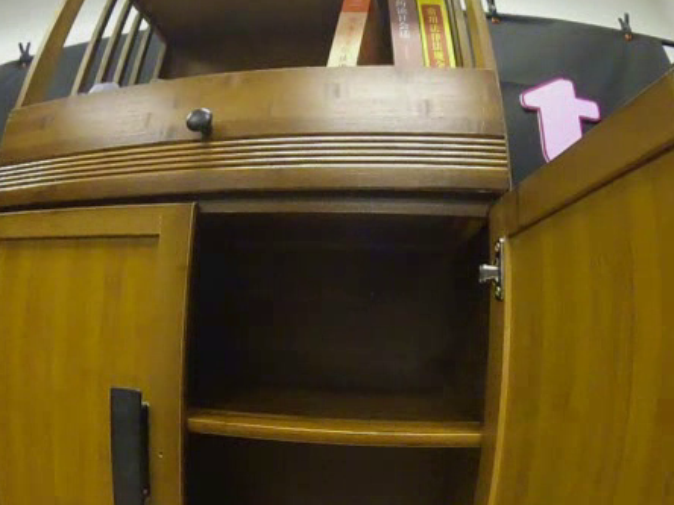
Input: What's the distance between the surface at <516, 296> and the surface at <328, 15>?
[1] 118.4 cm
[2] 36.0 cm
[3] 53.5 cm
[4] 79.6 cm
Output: [4] 79.6 cm
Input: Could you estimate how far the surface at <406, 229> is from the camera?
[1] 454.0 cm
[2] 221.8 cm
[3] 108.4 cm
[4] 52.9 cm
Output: [4] 52.9 cm
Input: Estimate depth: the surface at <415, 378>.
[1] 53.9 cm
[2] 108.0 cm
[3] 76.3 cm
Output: [3] 76.3 cm
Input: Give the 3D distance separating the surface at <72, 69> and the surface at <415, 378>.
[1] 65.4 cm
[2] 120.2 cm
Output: [2] 120.2 cm
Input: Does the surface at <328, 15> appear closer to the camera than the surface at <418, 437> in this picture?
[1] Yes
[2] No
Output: [2] No
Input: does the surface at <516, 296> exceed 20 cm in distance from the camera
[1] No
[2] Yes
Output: [2] Yes
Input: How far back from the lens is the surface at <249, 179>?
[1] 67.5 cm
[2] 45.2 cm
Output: [2] 45.2 cm
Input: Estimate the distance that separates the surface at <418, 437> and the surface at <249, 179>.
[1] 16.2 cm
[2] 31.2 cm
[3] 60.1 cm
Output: [2] 31.2 cm
